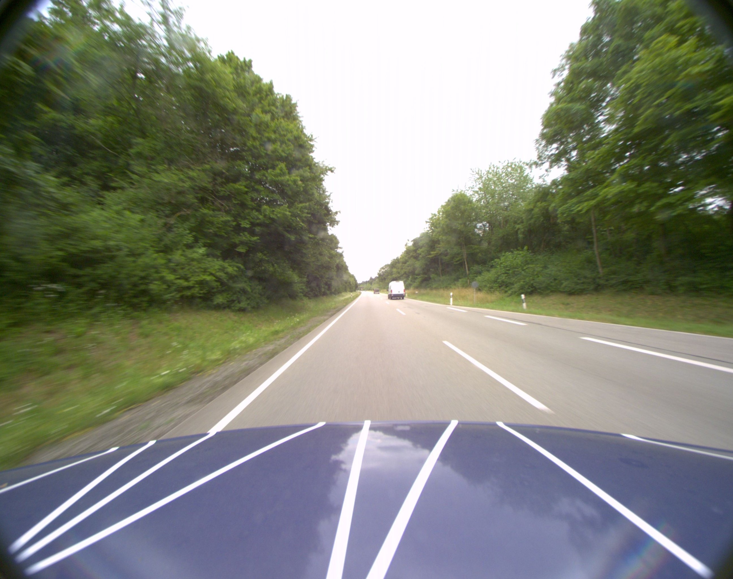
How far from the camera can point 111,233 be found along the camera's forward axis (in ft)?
27.7

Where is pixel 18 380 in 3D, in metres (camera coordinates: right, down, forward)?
(-6.11, 1.53, 4.50)

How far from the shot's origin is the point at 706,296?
10960 mm

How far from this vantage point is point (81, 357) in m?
5.60

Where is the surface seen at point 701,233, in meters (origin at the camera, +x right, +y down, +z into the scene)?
(18.45, -3.25, 14.24)

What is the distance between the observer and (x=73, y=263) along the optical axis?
665cm

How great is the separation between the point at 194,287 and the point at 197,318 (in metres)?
1.29

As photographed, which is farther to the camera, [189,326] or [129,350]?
[189,326]

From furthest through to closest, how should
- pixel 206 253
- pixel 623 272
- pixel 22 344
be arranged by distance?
pixel 623 272, pixel 206 253, pixel 22 344

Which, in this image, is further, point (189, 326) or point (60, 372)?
point (189, 326)

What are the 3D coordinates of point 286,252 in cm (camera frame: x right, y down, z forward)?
(-622, -303, 1970)

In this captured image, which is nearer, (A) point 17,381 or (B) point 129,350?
(A) point 17,381

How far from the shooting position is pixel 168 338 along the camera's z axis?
7.91 meters

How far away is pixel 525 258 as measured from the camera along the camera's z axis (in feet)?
76.8

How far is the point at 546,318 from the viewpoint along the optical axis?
12209mm

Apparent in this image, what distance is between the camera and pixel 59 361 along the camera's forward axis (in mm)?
5316

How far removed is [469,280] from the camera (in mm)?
33290

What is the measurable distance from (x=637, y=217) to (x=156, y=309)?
842 inches

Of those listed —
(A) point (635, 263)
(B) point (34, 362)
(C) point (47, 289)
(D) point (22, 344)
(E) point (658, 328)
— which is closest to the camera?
(B) point (34, 362)

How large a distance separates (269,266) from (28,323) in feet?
64.4

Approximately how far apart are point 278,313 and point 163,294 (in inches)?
329

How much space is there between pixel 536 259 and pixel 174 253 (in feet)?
88.1

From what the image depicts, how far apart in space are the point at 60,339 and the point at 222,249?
9.12 m
